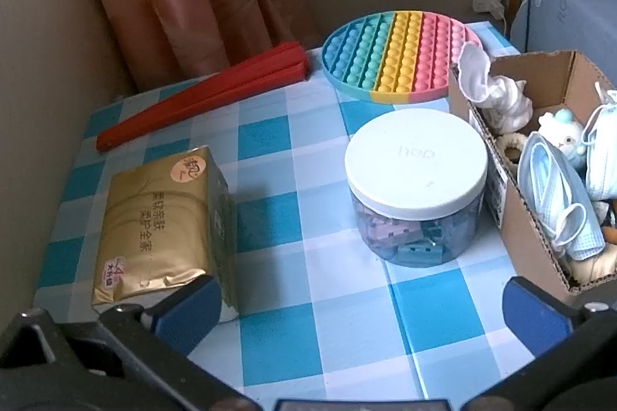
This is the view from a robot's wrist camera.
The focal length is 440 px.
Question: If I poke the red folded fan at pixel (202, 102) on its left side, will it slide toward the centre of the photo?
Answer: yes

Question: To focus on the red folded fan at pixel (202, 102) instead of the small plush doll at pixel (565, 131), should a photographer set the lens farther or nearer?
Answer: farther

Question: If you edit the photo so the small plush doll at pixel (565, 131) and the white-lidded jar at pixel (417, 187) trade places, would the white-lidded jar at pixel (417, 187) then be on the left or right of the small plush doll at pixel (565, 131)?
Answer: right

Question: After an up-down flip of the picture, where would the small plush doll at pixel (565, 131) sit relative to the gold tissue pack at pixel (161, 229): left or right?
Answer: right

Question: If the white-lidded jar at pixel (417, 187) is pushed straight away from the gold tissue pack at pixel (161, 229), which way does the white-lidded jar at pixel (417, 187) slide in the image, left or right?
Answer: right

